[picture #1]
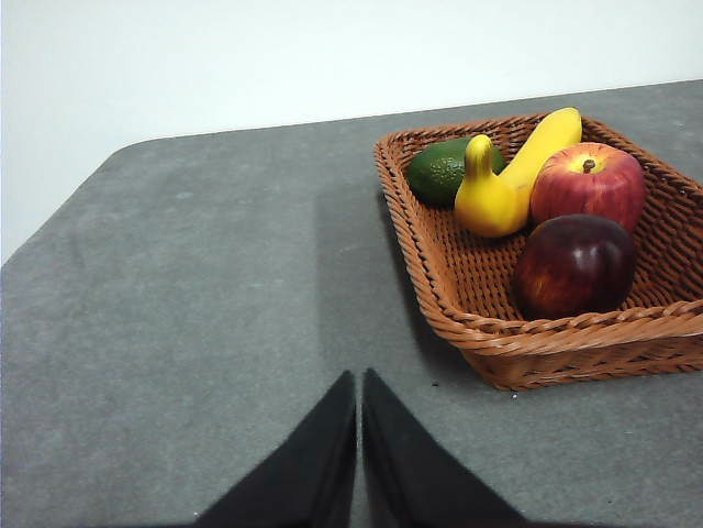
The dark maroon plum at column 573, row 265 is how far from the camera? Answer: 260 mm.
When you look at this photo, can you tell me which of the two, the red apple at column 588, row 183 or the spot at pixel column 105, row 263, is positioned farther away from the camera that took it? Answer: The spot at pixel column 105, row 263.
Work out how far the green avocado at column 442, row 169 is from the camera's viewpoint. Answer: 405 mm.
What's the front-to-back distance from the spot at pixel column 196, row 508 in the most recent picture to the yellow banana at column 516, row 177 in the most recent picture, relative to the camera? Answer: 131 mm.
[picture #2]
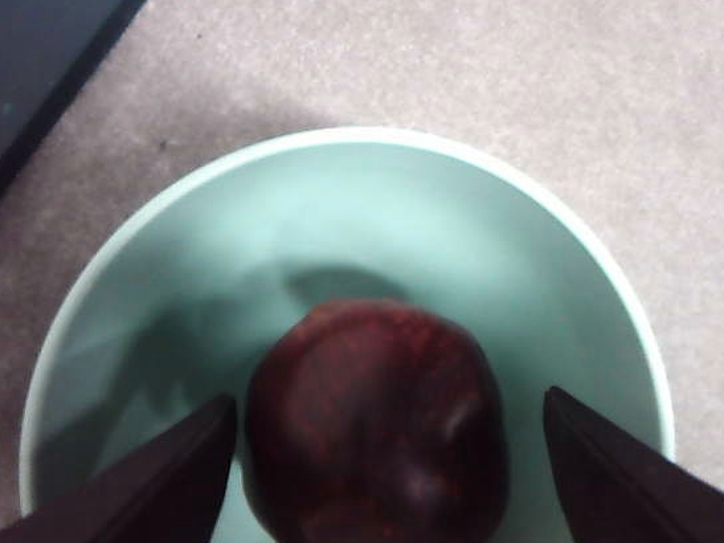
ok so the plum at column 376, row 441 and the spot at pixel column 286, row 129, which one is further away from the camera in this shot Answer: The spot at pixel column 286, row 129.
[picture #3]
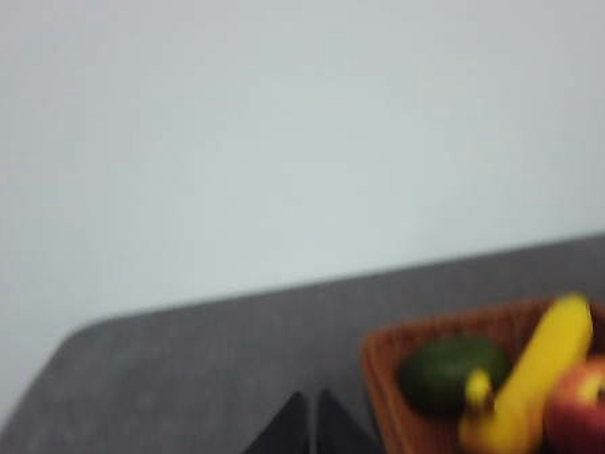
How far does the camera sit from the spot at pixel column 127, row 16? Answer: 652 mm.
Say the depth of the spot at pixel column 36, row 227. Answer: 715 mm.
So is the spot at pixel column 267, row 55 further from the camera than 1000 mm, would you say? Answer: No.
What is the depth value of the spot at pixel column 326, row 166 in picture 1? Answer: 561 mm.
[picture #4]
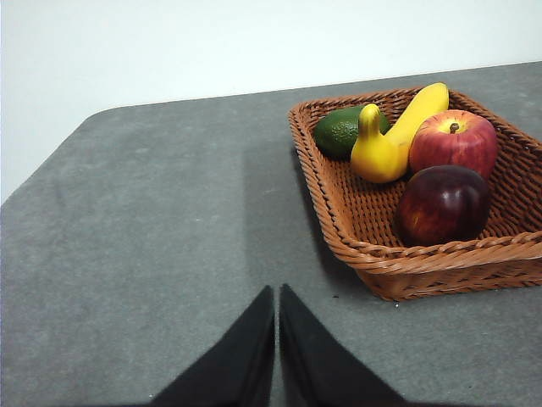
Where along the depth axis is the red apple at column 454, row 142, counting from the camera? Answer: 310 mm.
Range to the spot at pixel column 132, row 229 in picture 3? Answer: 724 mm.
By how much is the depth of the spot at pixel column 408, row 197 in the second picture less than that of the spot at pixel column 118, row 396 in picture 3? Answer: 446 mm.
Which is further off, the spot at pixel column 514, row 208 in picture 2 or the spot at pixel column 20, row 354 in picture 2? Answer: The spot at pixel column 20, row 354 in picture 2.
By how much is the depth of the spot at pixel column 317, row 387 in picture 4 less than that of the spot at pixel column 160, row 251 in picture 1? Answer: 359 mm.
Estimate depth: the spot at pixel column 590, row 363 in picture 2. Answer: 133 mm.
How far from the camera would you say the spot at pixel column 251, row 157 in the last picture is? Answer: 479 mm.
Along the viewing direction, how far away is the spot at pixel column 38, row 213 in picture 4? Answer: 409 mm.
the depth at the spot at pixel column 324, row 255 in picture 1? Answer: 400 mm.
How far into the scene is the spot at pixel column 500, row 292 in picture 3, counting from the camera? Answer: 659 mm.
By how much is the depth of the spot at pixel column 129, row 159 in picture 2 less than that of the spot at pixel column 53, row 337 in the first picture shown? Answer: 168 mm.
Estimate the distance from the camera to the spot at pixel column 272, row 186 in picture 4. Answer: 414 mm.
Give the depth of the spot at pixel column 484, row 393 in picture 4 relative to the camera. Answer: 209 mm.
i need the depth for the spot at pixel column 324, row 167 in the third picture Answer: 717 mm.
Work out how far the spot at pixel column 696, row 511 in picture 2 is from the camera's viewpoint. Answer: 76 mm.
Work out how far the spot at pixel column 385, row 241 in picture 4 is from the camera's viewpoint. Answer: 309 mm.
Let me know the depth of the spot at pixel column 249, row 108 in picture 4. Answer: 640 mm.
